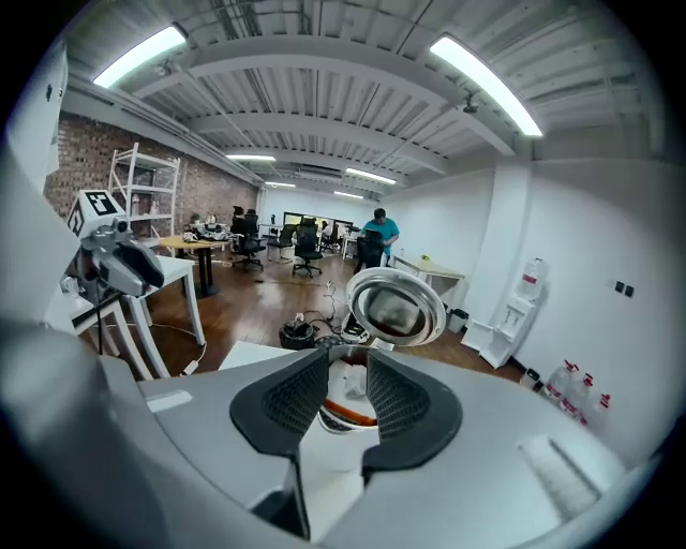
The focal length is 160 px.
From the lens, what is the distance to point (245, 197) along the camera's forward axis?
19.002 ft

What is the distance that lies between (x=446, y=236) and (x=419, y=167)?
7.080ft

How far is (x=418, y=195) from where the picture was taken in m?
3.962

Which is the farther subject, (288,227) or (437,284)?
(288,227)

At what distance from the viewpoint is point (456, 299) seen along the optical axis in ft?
8.404

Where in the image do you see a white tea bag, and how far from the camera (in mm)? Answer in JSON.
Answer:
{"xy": [344, 385], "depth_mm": 192}

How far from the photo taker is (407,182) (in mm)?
4432

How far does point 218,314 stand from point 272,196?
17.421ft

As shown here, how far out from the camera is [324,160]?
399.7cm

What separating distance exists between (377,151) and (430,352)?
4338 mm

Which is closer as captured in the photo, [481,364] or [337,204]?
[481,364]

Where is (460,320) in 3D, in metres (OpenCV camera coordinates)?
(1.681, 0.704, 1.996)

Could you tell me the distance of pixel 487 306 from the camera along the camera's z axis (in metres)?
1.763

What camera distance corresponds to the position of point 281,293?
2485 mm

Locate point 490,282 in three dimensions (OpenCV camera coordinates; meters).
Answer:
(1.992, 0.151, 1.759)

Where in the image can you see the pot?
(342, 451)

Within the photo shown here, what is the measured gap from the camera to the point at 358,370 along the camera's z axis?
0.709 ft

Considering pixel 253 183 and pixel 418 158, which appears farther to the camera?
pixel 253 183

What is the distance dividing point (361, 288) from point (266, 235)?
6.864m
